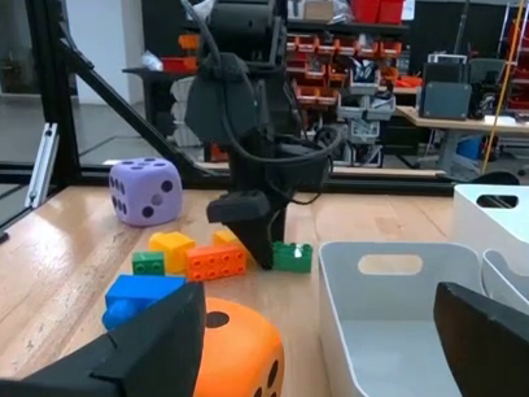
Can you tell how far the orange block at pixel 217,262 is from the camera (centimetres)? 45.3 cm.
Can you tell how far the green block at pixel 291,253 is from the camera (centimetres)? 47.4 cm.
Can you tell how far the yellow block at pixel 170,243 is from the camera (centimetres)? 44.7 cm.
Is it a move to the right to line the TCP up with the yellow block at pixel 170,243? No.
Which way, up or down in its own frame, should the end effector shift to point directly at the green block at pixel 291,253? Down.
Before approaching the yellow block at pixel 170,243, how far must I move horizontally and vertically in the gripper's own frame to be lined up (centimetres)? 13.2 cm left and 11.6 cm down.
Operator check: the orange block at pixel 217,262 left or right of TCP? Left.
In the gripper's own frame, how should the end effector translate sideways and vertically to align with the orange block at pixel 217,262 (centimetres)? 8.3 cm left and 13.8 cm down.
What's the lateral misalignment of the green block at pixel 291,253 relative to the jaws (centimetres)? 0.3 cm left.
